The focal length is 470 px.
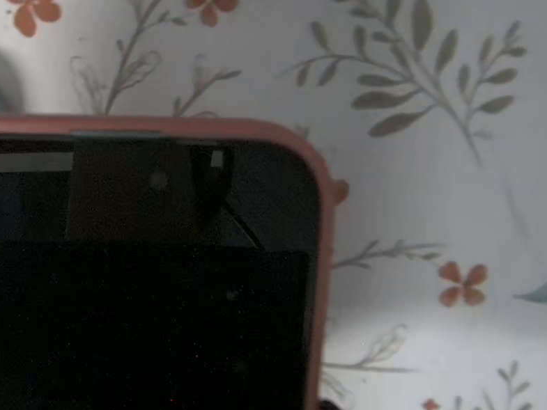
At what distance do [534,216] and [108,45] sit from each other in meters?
0.115

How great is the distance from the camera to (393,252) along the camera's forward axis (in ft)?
0.458

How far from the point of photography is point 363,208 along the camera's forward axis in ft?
0.445

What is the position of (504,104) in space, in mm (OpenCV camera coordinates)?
(53, -24, 138)

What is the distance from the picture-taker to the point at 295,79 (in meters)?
0.125

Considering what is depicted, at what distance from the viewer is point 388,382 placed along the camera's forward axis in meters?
0.147

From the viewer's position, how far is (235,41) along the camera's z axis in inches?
4.72

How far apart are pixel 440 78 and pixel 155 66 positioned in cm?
7.0

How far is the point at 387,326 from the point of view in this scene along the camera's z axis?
144mm

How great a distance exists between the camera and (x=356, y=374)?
0.145 meters

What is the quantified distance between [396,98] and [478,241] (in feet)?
0.133

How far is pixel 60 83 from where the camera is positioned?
0.112m

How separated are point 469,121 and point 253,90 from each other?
5.3 centimetres

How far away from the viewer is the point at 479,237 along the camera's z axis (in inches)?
5.66

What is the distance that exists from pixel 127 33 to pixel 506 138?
9.8 cm

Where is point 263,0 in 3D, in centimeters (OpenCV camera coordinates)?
(-0.3, -4.8, 11.9)

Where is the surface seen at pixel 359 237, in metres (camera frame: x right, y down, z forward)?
(0.020, 0.007, 0.137)

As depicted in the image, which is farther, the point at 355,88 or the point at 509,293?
the point at 509,293

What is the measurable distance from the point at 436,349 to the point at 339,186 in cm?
4.9
